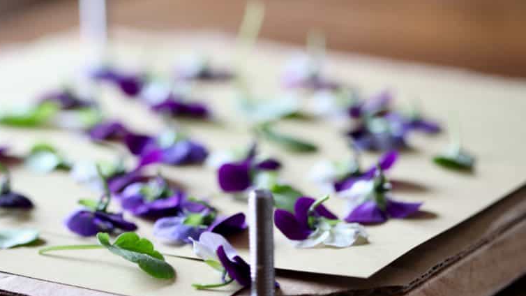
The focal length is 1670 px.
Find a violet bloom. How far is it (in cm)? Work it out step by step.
Position in the image: (316, 225)
Edge pixels: (273, 215), (367, 237)
Apparent size = √((367 − 273)² + (237 − 215)²) = 97 px
Physical size ≈ 2.7 cm
Depth = focal length × physical size / apparent size = 1670 × 2.7 / 97 = 46.5 cm
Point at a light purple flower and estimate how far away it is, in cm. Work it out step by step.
Position in the image: (374, 202)
Edge pixels: (338, 194), (418, 209)
Apparent size = √((418 − 338)² + (209 − 194)²) = 81 px
Physical size ≈ 2.4 cm
Depth = focal length × physical size / apparent size = 1670 × 2.4 / 81 = 49.5 cm
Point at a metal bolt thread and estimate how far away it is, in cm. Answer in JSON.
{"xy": [261, 252], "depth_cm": 42.0}
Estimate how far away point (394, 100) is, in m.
0.619
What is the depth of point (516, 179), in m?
0.517
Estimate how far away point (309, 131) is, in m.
0.580
